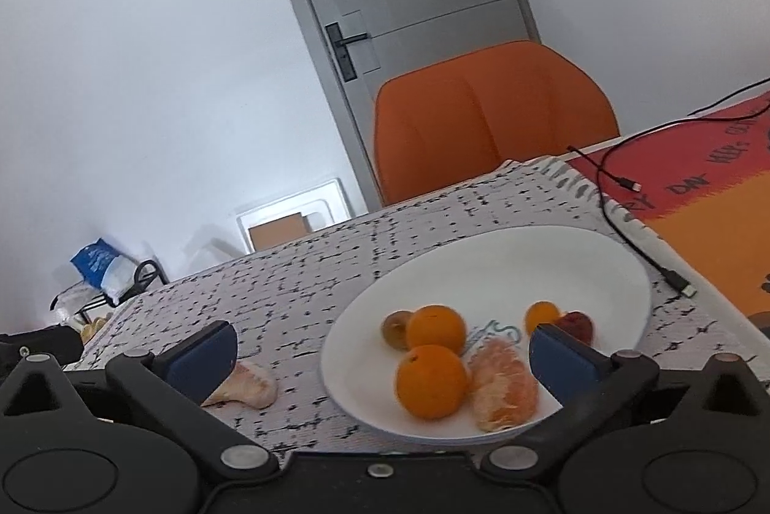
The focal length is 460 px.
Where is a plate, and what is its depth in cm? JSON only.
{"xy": [491, 274], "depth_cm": 33.4}
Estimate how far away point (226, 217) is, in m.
1.892
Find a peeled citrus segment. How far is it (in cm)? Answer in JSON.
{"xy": [502, 382], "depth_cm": 21.7}
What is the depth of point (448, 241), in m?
0.454
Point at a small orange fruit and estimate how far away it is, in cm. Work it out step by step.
Location: (430, 379)
Edge pixels: (395, 382), (469, 382)
Span in the image = 469 − 395 = 74 px
Actual span ≈ 3.9 cm
Depth = focal length × actual span / span in the image = 460 × 3.9 / 74 = 24.2 cm
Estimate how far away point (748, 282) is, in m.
0.234
